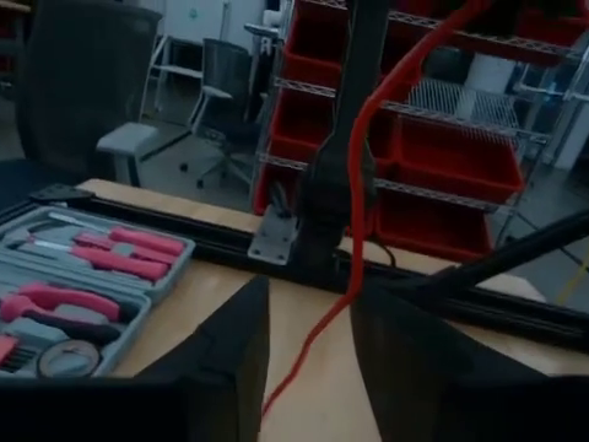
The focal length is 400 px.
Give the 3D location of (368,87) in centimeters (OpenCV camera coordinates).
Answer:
(8.0, -14.5, 43.7)

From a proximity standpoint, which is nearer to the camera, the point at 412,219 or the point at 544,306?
the point at 544,306

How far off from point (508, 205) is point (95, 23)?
1779 mm

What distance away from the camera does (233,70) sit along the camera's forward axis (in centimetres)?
302.4

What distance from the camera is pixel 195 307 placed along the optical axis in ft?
1.329

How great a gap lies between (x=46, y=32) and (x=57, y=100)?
209 millimetres

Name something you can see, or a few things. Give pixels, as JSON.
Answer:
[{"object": "red cord", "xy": [356, 187]}]

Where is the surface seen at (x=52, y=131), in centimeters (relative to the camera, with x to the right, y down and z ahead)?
(-83.4, -30.6, 131.7)

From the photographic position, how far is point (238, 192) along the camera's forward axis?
2984 millimetres

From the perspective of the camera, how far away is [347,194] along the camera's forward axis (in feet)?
1.422

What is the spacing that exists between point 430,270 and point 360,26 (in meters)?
0.350

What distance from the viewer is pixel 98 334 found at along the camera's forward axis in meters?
0.312

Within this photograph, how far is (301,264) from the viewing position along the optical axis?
48.7 cm

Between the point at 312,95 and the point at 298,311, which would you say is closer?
the point at 298,311

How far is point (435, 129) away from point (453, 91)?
9.11 inches

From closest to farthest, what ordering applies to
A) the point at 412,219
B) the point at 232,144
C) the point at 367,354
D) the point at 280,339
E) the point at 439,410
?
the point at 439,410 < the point at 367,354 < the point at 280,339 < the point at 412,219 < the point at 232,144

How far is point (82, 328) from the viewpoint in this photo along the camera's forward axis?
31.1cm

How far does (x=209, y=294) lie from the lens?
1.421ft
